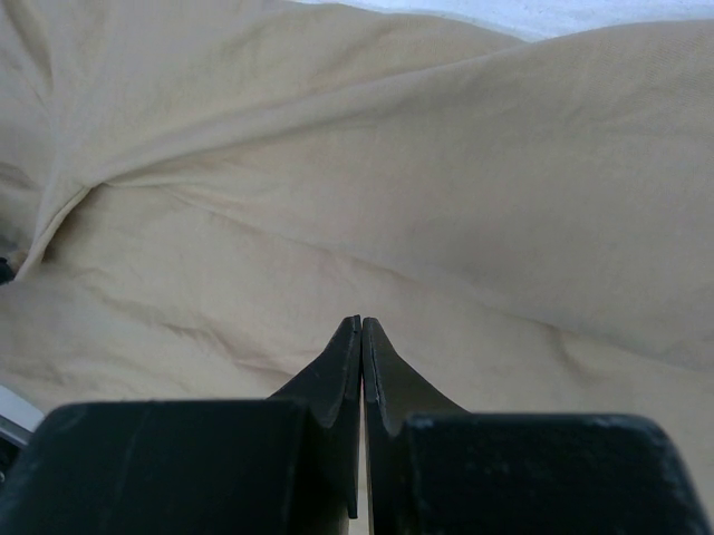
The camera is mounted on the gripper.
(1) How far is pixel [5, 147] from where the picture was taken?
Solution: ~27.6 centimetres.
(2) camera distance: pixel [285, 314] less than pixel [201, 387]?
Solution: Yes.
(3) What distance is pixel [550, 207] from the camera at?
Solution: ~17.6 centimetres.
